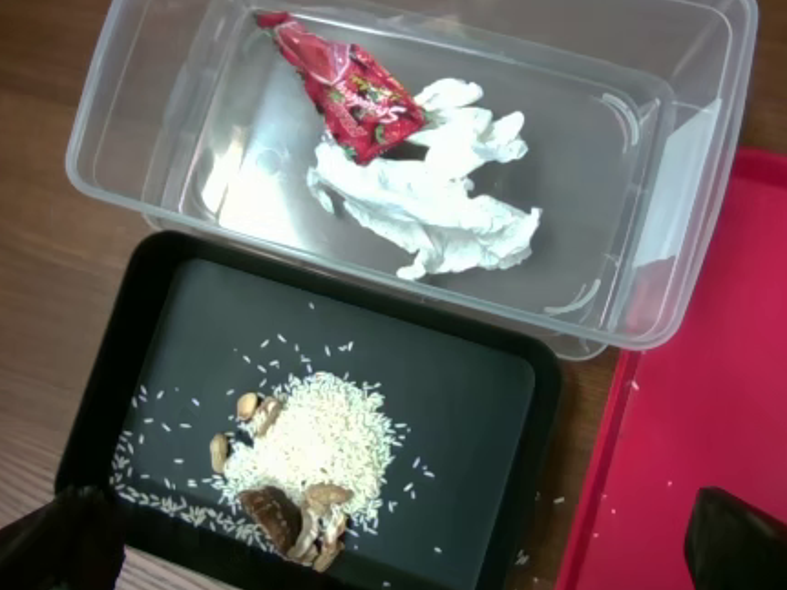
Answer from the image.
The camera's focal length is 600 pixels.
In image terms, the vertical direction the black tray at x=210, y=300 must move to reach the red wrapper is up.
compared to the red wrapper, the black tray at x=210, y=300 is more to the left in this shot.
